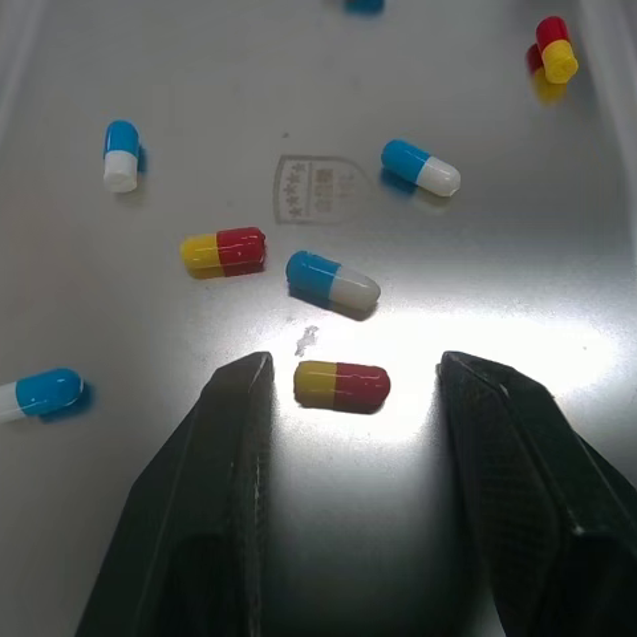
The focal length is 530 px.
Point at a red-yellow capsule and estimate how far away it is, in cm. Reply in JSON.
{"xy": [341, 382], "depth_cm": 9.8}
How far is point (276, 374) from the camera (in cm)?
10.5
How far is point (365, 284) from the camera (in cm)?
10.6
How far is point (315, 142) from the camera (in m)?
0.126
